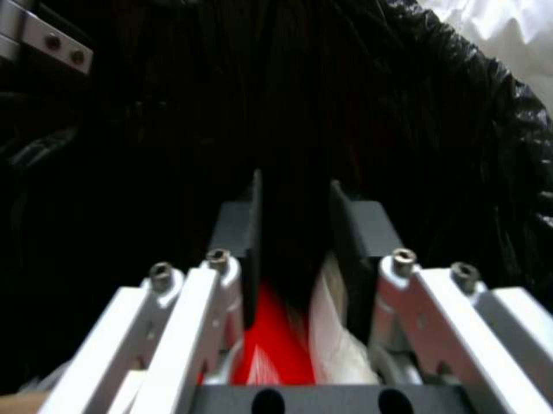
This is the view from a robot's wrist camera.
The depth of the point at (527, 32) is 31 cm.
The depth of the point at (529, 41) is 31 cm.
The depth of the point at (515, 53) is 32 cm.
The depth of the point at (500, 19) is 32 cm.
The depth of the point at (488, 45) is 33 cm.
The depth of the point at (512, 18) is 32 cm.
